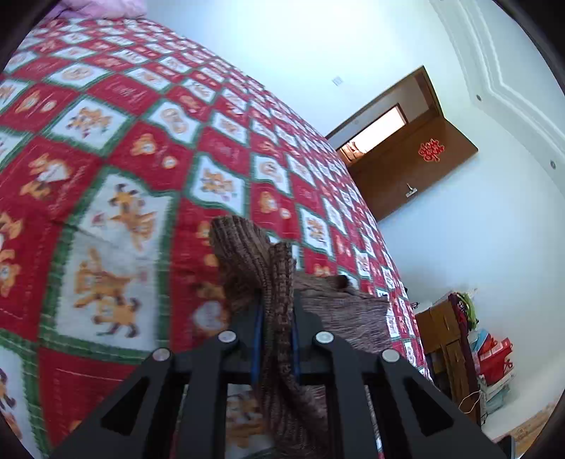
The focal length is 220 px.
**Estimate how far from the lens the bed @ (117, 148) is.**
It's 15.7 centimetres away.

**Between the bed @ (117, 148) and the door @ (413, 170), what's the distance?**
264.9 centimetres

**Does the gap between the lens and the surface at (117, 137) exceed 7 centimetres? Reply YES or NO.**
YES.

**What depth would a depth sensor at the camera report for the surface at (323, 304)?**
Roughly 23.7 centimetres.

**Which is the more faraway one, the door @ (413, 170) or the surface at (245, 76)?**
The farther one is the door @ (413, 170).

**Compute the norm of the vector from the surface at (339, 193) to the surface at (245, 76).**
72.8 centimetres or so.

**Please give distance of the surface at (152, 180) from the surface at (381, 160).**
Looks like 281.9 centimetres.

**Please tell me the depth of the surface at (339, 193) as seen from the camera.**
Depth: 66.2 centimetres.

